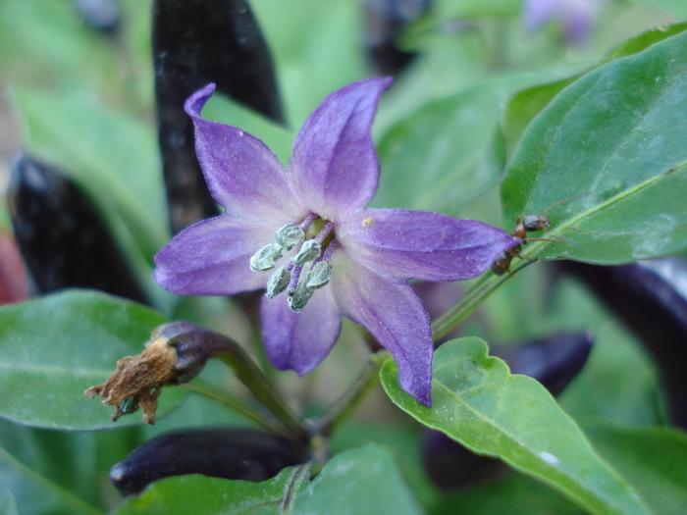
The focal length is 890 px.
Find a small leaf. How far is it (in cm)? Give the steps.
Location: (289, 490)
Edge pixels: (115, 511), (400, 482)
Size in the image = √((400 - 115)² + (511 - 482)²) = 286 px
Real size ≈ 2.0 cm
Depth = focal length · real size / size in the image = 890 · 2.0 / 286 = 6.2 cm
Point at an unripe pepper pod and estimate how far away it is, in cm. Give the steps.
Location: (206, 456)
Edge pixels: (112, 468), (302, 446)
Size in the image = √((302 - 112)² + (468 - 446)²) = 191 px
Real size ≈ 1.5 cm
Depth = focal length · real size / size in the image = 890 · 1.5 / 191 = 7.0 cm
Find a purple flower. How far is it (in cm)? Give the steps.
Location: (320, 237)
Edge pixels: (196, 152), (429, 323)
Size in the image = √((429 - 196)² + (323 - 152)²) = 289 px
Real size ≈ 2.1 cm
Depth = focal length · real size / size in the image = 890 · 2.1 / 289 = 6.5 cm
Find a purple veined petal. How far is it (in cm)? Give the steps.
Location: (421, 244)
Edge pixels: (337, 236), (515, 244)
Size in the image = √((515 - 337)² + (244 - 236)²) = 178 px
Real size ≈ 1.2 cm
Depth = focal length · real size / size in the image = 890 · 1.2 / 178 = 6.0 cm
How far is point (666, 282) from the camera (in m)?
0.085
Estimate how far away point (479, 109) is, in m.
0.092
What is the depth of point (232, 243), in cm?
6.8
